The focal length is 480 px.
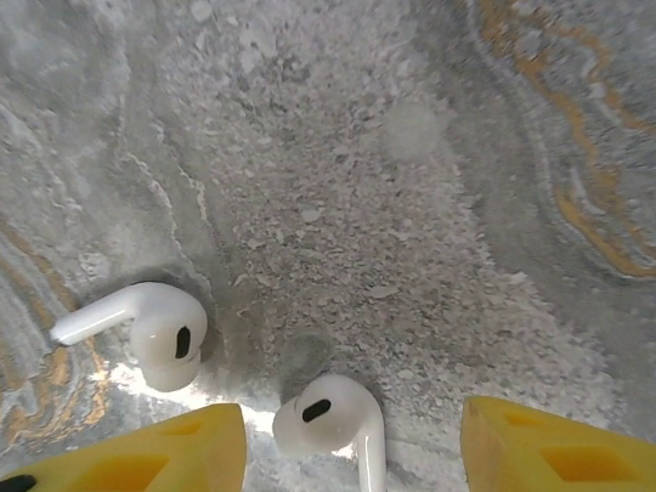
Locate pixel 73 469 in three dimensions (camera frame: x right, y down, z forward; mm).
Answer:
(-36, 32, 68)

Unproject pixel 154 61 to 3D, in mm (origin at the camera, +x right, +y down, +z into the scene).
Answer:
(-34, -37, 95)

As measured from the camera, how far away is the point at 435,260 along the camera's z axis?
0.333ft

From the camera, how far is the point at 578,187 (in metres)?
0.10

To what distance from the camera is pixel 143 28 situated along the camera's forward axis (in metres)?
0.09

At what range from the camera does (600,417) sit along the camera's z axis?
108 millimetres

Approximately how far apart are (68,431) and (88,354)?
0.83 inches

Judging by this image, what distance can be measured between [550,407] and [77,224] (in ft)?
0.37

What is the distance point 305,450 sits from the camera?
0.10m

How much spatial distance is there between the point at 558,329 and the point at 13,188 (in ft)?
0.40

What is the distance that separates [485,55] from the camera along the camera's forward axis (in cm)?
9.2

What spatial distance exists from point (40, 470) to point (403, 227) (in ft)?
0.24

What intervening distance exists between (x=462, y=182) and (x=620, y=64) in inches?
1.53

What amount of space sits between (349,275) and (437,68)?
0.05 metres

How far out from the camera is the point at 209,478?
7.4 cm

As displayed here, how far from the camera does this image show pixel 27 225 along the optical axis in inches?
4.09

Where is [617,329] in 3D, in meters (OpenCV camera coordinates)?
(0.065, 0.019, 0.103)

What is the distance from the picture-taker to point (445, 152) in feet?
0.32
